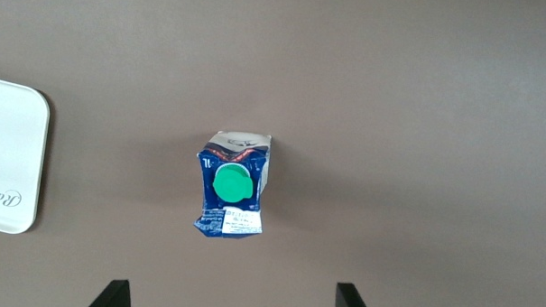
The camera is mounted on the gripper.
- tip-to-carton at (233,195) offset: 1cm to the left, then 2cm up, then 13cm forward.
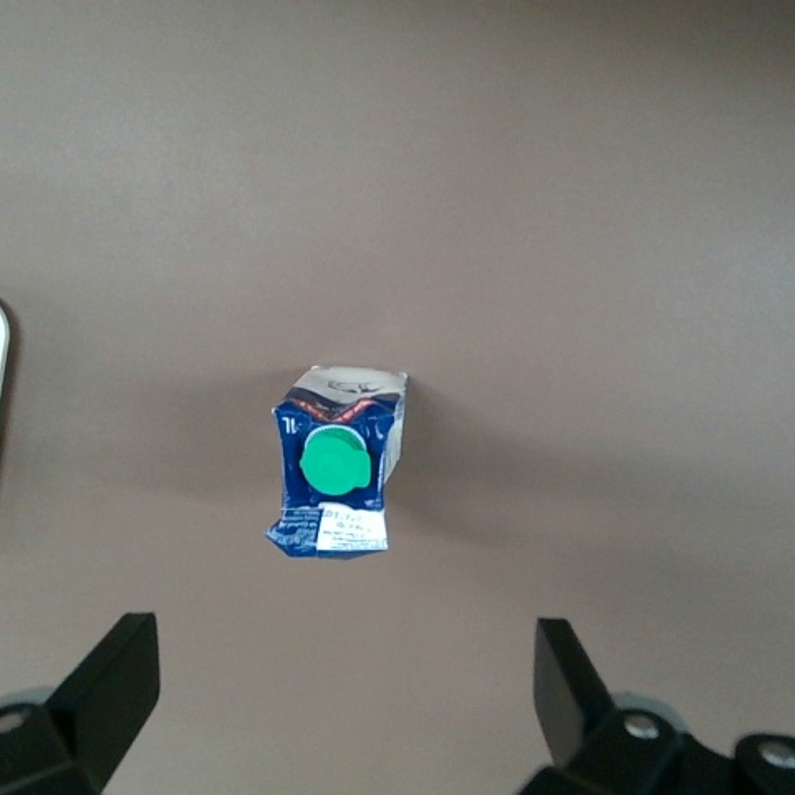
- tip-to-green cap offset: 2cm to the left, then 1cm up, then 14cm forward.
